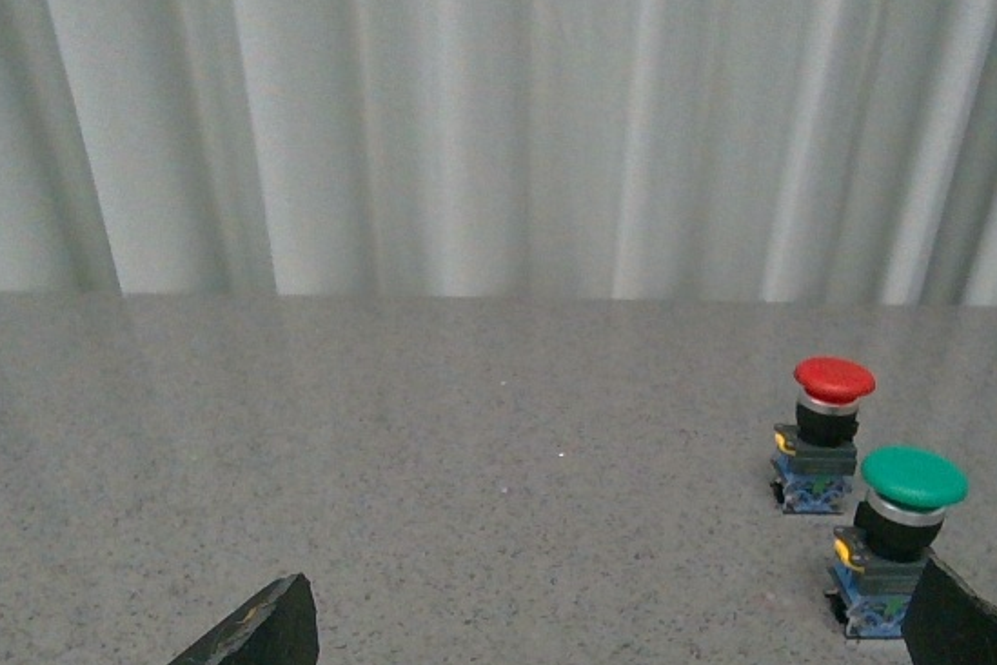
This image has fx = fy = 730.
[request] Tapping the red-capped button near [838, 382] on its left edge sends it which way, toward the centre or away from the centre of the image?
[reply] away from the centre
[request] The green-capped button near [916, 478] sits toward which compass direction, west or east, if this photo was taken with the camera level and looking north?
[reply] east
